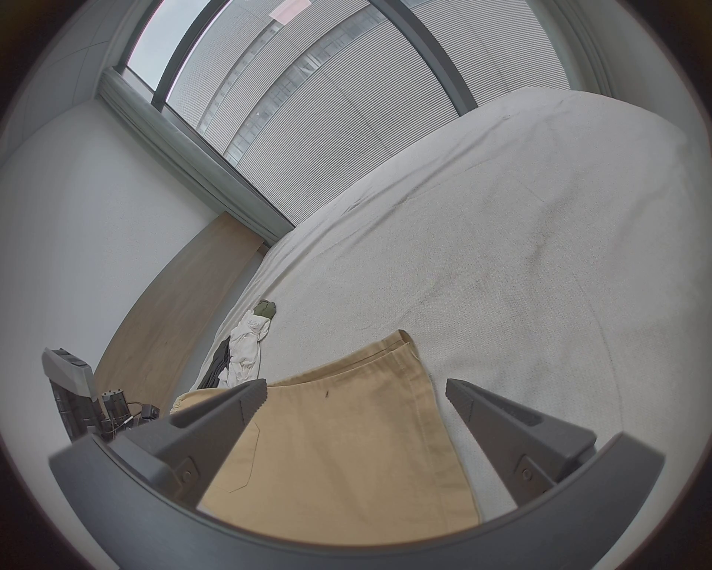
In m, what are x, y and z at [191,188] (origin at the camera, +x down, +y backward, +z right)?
(-0.730, -1.067, -1.223)

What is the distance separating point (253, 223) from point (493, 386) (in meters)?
1.54

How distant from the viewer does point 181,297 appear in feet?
2.73

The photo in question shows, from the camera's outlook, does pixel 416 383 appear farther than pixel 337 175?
No

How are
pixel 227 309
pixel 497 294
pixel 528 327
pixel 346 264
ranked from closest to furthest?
pixel 528 327
pixel 497 294
pixel 346 264
pixel 227 309

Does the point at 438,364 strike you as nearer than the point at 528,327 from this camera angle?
No

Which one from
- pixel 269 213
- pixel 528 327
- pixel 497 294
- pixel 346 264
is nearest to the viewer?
pixel 528 327

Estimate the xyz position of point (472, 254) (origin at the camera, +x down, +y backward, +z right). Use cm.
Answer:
(-4.0, -21.8, 14.9)

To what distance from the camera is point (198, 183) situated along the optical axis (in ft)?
3.39

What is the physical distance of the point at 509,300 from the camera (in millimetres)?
155

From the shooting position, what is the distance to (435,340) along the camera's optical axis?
187mm

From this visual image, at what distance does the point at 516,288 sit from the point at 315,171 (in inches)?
50.26

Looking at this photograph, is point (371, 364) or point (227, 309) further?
point (227, 309)

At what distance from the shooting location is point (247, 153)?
1.05m

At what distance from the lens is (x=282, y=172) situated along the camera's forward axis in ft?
3.72

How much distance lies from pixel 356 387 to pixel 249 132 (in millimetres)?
1512

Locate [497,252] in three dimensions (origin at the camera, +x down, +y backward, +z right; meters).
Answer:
(-0.040, -0.194, 0.168)

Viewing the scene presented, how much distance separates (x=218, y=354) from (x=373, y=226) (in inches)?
26.77

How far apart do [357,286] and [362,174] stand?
1.01 m

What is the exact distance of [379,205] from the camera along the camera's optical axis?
0.52 meters

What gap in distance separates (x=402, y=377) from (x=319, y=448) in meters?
0.13

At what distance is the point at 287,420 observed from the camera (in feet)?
0.77

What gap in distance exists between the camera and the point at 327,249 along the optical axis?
0.56 meters
